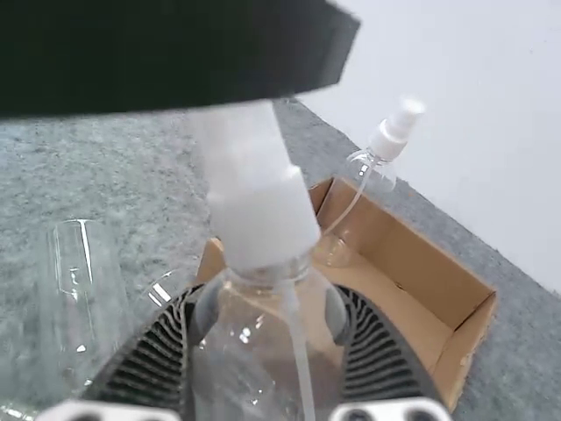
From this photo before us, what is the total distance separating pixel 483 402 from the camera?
0.280m

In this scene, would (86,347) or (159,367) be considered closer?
(159,367)

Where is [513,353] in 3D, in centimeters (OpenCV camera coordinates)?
(18.6, 11.7, 32.8)

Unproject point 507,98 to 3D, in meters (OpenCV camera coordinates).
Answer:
(0.221, -0.114, 0.400)

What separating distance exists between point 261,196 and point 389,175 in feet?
0.771

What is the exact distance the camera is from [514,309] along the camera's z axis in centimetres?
37.0

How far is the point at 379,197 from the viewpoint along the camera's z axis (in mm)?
312

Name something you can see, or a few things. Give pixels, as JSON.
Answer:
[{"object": "uncapped clear bottle", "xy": [74, 281]}]

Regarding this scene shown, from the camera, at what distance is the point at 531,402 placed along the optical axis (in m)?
0.294

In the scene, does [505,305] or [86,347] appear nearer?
[86,347]

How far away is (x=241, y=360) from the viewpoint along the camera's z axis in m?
0.092

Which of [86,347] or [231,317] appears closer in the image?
[231,317]

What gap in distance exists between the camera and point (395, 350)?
0.091 metres

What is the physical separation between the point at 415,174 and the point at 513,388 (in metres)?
0.264

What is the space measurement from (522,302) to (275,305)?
37.6 centimetres

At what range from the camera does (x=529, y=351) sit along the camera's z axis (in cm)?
33.7

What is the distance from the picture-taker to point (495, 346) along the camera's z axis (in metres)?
0.327

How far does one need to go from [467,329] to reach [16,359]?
28.9 cm
